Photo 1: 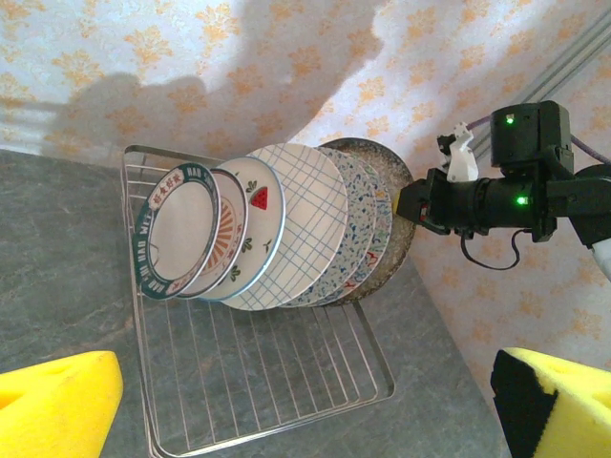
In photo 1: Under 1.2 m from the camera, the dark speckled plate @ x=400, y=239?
yes

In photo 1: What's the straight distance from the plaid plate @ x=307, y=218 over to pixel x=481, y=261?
about 0.527 m

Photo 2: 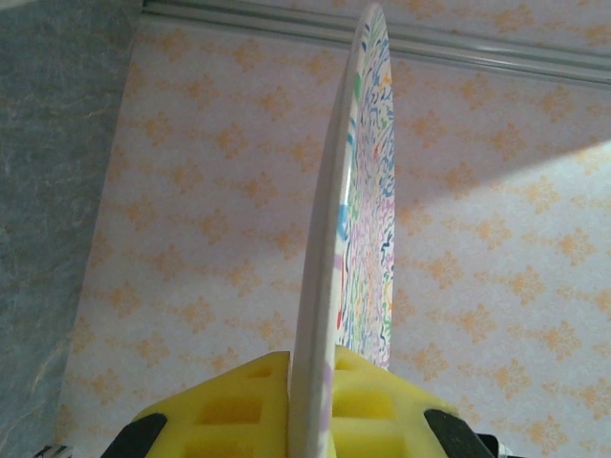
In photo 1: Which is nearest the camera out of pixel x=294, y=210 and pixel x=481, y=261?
pixel x=294, y=210

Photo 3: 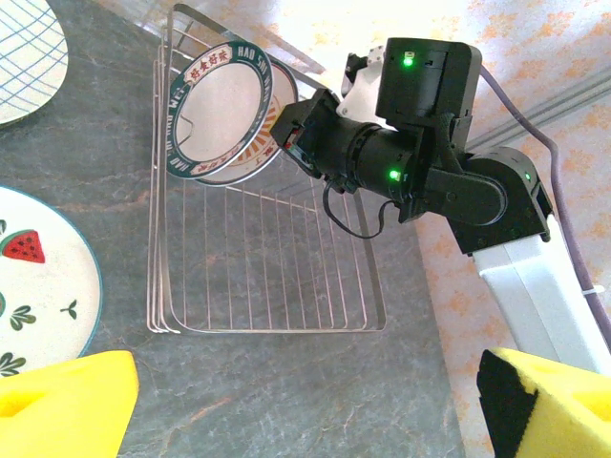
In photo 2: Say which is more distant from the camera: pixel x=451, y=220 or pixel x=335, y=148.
pixel x=451, y=220

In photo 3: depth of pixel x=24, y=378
about 0.075 m

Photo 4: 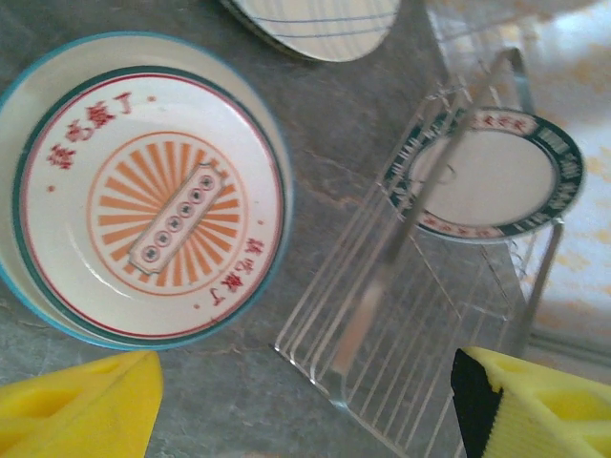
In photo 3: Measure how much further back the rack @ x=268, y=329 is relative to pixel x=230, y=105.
about 0.068 m

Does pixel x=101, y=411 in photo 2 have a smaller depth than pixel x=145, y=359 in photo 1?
no

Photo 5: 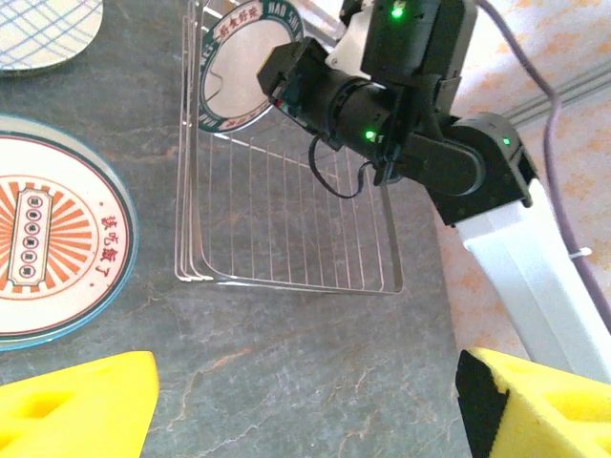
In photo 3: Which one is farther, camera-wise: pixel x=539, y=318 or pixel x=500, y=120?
pixel x=500, y=120

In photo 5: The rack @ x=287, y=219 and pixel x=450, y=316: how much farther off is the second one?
about 0.251 m

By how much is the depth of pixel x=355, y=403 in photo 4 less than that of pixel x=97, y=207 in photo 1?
0.127 m

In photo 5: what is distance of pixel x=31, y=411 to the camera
about 0.073 m

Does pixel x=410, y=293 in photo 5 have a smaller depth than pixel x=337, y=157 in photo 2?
no

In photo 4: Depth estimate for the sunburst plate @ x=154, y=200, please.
about 0.247 m

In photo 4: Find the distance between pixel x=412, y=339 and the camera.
about 0.503 m

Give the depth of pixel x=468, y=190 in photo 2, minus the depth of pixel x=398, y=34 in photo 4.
0.147 m

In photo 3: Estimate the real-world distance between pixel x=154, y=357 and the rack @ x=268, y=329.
about 0.159 m

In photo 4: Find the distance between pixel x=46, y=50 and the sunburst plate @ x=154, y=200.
about 0.103 m

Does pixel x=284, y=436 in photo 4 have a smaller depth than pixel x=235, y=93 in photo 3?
yes

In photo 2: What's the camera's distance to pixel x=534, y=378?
about 0.560 m

